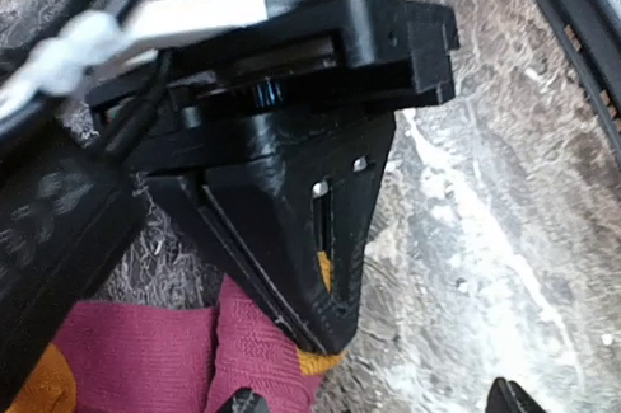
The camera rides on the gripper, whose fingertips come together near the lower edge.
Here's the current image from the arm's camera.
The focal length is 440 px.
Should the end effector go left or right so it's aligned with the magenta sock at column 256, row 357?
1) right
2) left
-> 2
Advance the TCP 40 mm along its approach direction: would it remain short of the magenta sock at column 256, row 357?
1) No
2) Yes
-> 1
